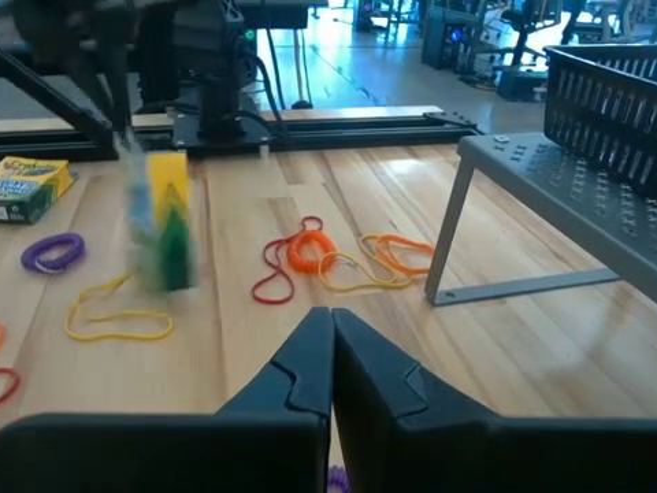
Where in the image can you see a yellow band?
(121, 325)

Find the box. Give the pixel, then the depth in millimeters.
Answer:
(164, 218), 310 millimeters

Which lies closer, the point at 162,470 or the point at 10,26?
the point at 162,470

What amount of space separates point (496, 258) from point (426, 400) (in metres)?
0.394

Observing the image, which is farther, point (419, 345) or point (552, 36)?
point (552, 36)

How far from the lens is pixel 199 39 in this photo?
1.611ft

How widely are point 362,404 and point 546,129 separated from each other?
0.884 ft

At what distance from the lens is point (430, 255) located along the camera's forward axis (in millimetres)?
424

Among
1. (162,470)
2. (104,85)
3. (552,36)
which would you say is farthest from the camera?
(552,36)

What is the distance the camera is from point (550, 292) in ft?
1.285

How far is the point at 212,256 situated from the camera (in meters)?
0.396

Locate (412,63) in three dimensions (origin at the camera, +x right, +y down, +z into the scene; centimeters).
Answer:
(89.4, -196.0, 482.7)

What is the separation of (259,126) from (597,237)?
481 millimetres

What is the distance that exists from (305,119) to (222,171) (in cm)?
18.5

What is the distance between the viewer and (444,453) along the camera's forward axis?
4.5 cm

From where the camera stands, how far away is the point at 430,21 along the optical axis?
178.93 inches

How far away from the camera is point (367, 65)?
4649mm

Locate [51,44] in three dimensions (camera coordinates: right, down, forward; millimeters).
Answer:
(-169, -123, 256)

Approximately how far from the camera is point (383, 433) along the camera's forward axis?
0.063 m
